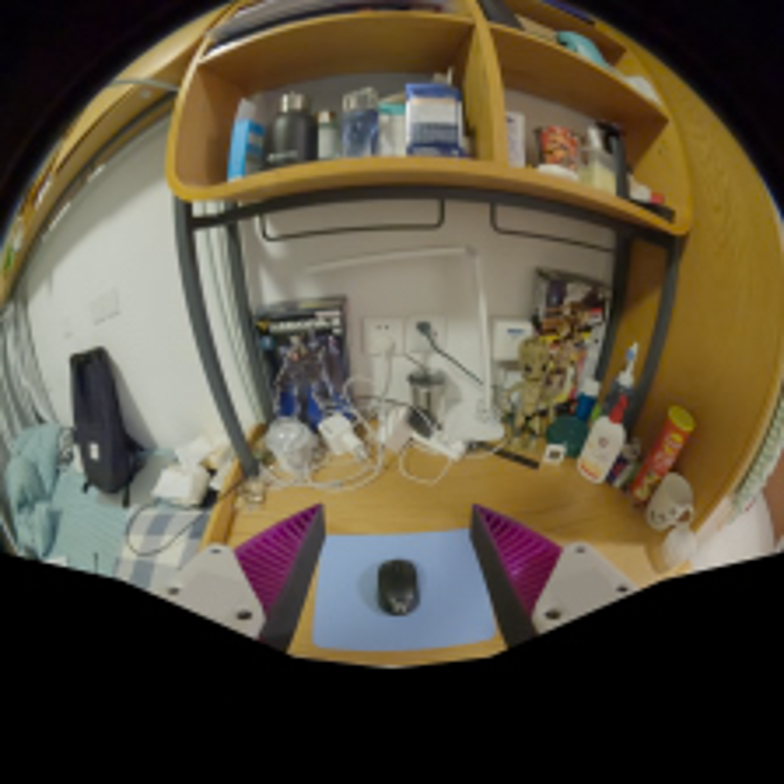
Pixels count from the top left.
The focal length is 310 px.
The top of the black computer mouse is 5 cm above the table.
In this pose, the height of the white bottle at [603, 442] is 19 cm.
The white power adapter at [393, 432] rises 10 cm from the table.
